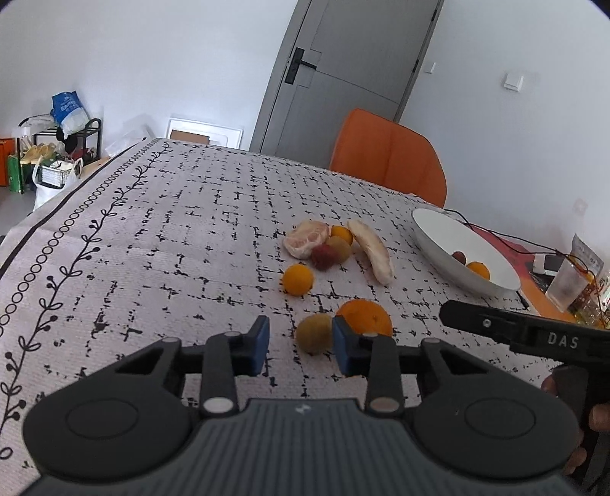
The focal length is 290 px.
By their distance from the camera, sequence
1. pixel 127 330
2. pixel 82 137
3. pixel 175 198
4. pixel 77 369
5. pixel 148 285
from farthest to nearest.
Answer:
pixel 82 137 > pixel 175 198 > pixel 148 285 > pixel 127 330 > pixel 77 369

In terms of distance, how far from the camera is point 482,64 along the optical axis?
3.178 feet

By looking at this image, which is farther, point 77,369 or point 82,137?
point 82,137

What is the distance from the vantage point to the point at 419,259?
355 millimetres

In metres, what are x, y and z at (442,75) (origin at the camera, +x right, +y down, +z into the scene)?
(0.821, -1.048, 1.264)

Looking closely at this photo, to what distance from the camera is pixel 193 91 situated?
4.501 ft

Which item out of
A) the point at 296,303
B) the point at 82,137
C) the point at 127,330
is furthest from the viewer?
the point at 82,137

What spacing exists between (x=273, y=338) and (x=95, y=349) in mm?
115

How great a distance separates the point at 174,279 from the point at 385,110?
1852mm

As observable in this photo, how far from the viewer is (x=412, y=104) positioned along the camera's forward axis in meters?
1.551

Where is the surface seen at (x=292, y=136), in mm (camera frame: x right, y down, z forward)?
(-58, -727, 1649)

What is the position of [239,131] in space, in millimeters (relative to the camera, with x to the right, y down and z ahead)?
(-375, -737, 1560)

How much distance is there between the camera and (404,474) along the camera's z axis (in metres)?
0.037

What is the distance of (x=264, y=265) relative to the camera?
0.801 ft

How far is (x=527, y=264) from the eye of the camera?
1.999 ft

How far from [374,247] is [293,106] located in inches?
60.27

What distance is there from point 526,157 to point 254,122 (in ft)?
4.773

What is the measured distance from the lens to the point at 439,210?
62.0cm

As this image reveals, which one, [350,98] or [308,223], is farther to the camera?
[350,98]

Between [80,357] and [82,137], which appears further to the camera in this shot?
[82,137]

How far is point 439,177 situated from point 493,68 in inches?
30.06

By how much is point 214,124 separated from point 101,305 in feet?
5.381

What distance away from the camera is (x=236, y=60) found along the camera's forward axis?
1316 millimetres
